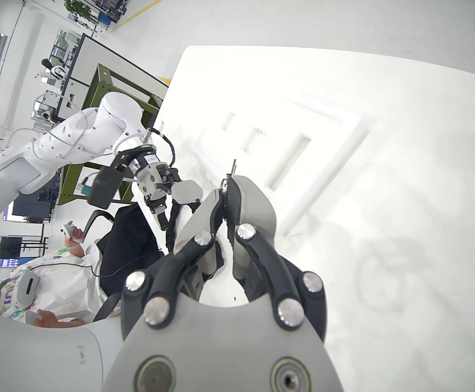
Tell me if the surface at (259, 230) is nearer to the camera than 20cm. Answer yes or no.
yes

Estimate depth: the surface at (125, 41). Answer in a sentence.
The surface at (125, 41) has a depth from the camera of 3.243m.

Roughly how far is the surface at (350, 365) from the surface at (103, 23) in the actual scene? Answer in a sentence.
The surface at (103, 23) lies at a distance from the surface at (350, 365) of about 6.792m.

